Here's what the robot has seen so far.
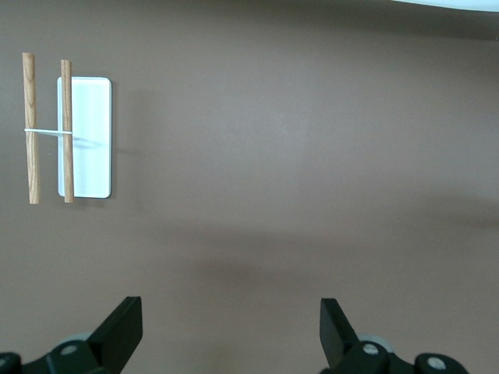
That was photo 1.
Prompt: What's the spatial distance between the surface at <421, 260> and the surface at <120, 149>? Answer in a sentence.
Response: The distance separating the surface at <421, 260> and the surface at <120, 149> is roughly 25.3 in.

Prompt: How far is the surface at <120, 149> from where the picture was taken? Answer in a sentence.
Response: From the lens, the surface at <120, 149> is about 23.7 in away.

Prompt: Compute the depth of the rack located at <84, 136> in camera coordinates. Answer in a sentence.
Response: The rack located at <84, 136> has a depth from the camera of 23.6 in.

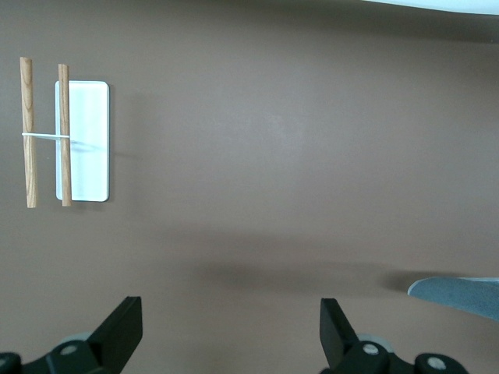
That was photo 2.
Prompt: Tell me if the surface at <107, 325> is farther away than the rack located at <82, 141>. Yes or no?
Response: no

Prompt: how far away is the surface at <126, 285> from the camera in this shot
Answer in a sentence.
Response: The surface at <126, 285> appears at a camera distance of 24.5 in.

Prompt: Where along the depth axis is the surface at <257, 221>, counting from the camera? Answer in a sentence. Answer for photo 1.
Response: The range from the camera to the surface at <257, 221> is 23.8 in.

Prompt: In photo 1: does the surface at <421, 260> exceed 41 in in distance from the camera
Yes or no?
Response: no

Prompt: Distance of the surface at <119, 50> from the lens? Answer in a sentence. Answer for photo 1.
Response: Seen from the camera, the surface at <119, 50> lies at a depth of 23.2 in.

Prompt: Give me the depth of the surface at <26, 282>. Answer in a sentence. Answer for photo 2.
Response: The camera's distance to the surface at <26, 282> comes out to 24.7 in.

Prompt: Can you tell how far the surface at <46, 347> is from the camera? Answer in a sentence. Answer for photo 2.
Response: The camera sees the surface at <46, 347> at a depth of 25.0 in.

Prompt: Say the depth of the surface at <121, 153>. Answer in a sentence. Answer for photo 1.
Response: The camera depth at the surface at <121, 153> is 23.7 in.

